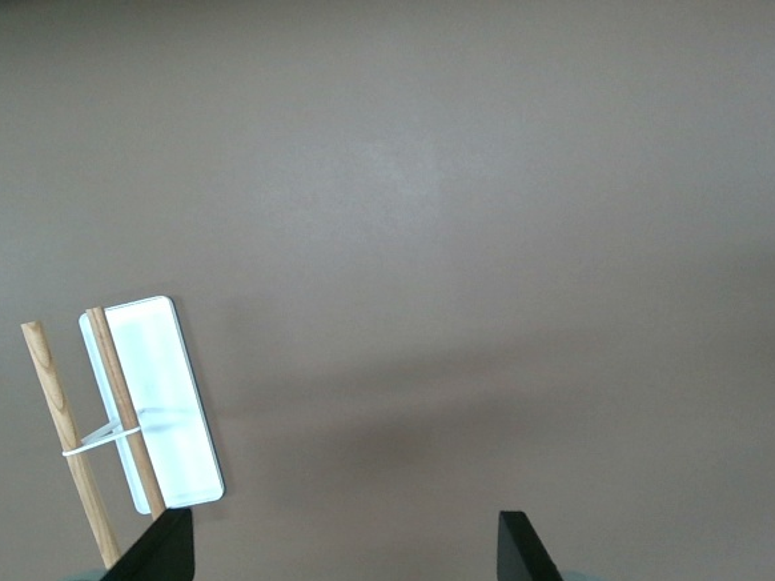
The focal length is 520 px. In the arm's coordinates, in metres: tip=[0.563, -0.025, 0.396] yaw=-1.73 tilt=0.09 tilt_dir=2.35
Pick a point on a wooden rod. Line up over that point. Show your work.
Wooden rod: pixel (35, 336)
Spot straight below the gripper: (390, 324)
Error right in the picture ~ -0.302 m
Error up in the picture ~ 0.014 m, ignoring height (the point only appears below the landing spot because of the viewpoint)
Picture right, in the arm's axes = (cos(yaw), sin(yaw)) = (cos(-1.73), sin(-1.73)) = (-0.159, -0.987)
Picture up, in the arm's axes = (-sin(yaw), cos(yaw)) = (0.987, -0.159)
Move = error right * picture right + error up * picture up = -0.302 * (-0.159, -0.987) + 0.014 * (0.987, -0.159) = (0.062, 0.296) m
Goal = tip + move = (0.563, -0.025) + (0.062, 0.296) = (0.625, 0.271) m
Length of the move = sqrt(0.062**2 + 0.296**2) = 0.302 m
Lined up already (within 0.02 m)? 0.302 >= 0.02, so no
